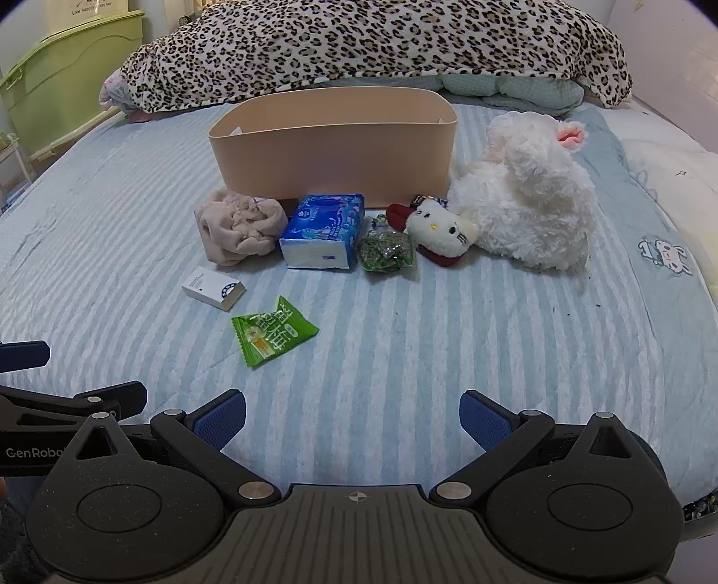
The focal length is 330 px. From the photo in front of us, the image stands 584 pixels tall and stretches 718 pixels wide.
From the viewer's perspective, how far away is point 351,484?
0.210m

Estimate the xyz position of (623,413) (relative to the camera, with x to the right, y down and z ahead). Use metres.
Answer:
(0.231, 0.086, 0.215)

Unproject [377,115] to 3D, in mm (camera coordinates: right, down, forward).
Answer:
(29, -311, 456)

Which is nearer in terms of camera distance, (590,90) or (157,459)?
(157,459)

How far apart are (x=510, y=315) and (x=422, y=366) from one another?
10.0 cm

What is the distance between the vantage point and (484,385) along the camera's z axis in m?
0.250

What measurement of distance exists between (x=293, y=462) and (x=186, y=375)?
12.4 centimetres

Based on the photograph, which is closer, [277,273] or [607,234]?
[277,273]

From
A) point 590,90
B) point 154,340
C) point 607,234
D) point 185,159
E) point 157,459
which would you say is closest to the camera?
point 157,459

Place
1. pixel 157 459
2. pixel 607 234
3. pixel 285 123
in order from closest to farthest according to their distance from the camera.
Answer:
pixel 157 459 → pixel 607 234 → pixel 285 123

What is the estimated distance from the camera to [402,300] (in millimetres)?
301

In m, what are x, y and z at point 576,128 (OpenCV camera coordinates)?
(0.270, -0.230, 0.301)

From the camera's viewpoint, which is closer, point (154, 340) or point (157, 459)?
point (157, 459)

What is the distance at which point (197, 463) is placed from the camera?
0.063m

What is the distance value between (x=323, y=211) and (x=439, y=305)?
15.2 cm

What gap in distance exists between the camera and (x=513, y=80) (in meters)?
0.589

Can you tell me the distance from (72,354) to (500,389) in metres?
0.437

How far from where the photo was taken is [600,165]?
1.578 feet

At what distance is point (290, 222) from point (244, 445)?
0.215m

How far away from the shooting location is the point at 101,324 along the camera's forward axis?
0.297 meters

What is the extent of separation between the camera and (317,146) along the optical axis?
31.7cm

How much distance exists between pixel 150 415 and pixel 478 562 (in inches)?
11.24

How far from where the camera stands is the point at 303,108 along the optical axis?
0.448 meters
